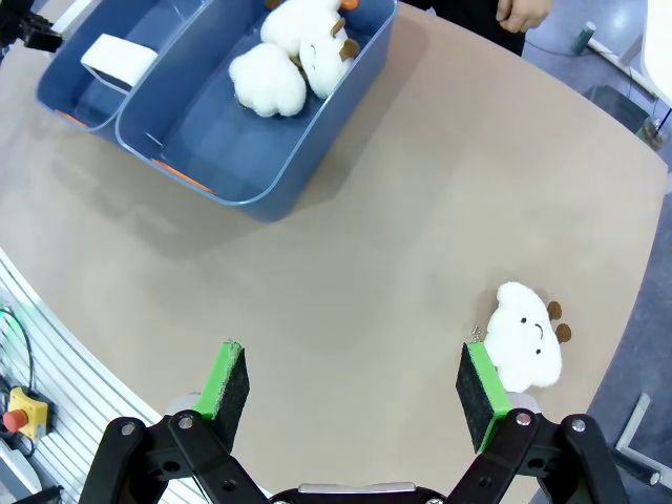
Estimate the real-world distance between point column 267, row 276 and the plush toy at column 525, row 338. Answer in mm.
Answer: 261 millimeters.
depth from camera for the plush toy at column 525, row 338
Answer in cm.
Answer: 31.8 centimeters.
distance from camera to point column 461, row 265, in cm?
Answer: 37.3 centimeters.
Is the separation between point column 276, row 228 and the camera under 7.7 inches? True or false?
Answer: False.
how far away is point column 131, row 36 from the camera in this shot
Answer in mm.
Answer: 448 millimeters.
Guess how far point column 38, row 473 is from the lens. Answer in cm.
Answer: 52.3 centimeters.
